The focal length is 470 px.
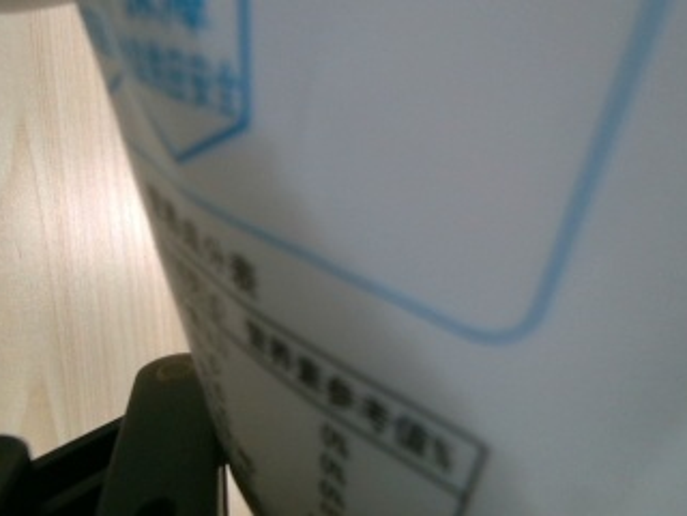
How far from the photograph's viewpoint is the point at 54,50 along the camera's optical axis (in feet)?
0.547

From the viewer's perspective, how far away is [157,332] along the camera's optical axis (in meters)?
0.226

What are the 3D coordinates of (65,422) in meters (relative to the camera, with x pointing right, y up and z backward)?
(-0.098, -0.058, -0.162)

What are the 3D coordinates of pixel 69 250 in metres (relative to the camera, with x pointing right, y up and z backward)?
(-0.100, 0.003, -0.169)

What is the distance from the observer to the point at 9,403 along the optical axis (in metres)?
0.139

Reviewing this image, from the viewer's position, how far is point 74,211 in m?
0.173

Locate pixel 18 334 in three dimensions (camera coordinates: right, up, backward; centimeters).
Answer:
(-10.2, -2.4, -14.4)

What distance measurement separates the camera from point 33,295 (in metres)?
0.150

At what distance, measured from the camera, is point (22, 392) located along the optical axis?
0.144 meters

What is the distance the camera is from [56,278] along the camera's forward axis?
0.162 metres

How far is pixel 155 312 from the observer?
0.739 feet

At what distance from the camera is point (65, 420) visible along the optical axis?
6.37 inches

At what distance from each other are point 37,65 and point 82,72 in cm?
2.5

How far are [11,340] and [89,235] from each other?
0.170ft
